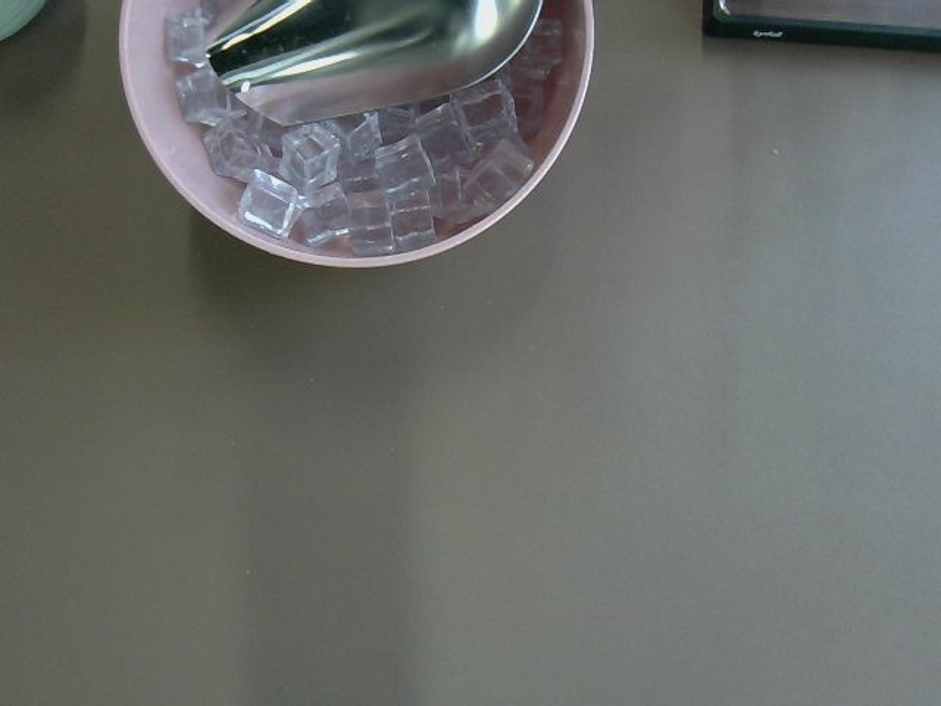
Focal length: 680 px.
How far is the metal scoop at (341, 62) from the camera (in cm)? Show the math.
Actual size ≈ 12.7 cm
Edges: (210, 62), (505, 62)
Apparent size = 505 − 210 = 295 px
Distance from the camera = focal length × actual size / apparent size = 680 × 12.7 / 295 = 29.3 cm
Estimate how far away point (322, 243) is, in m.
0.320
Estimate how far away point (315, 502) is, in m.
0.366
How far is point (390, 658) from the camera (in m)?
0.361
